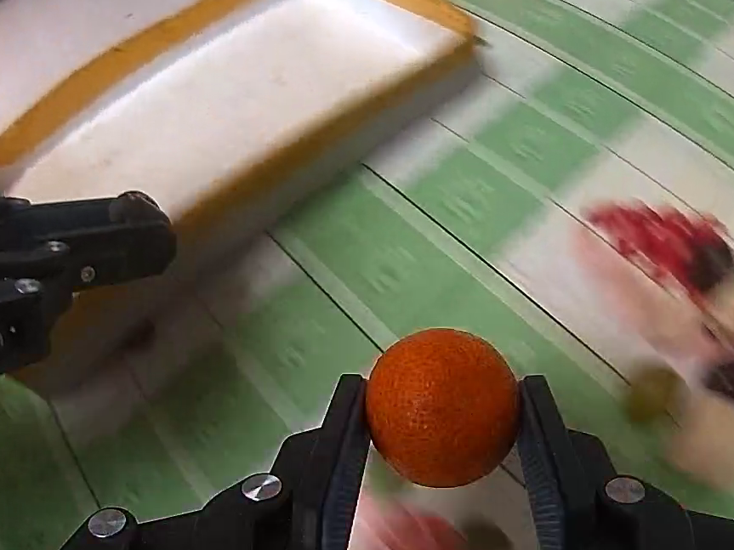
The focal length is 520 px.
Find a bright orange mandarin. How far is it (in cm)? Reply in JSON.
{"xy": [443, 419], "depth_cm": 10.1}
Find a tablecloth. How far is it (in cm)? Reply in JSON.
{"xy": [509, 164], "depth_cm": 26.0}
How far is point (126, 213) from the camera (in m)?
0.164
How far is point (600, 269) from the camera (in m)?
0.227
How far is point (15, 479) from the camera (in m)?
0.172
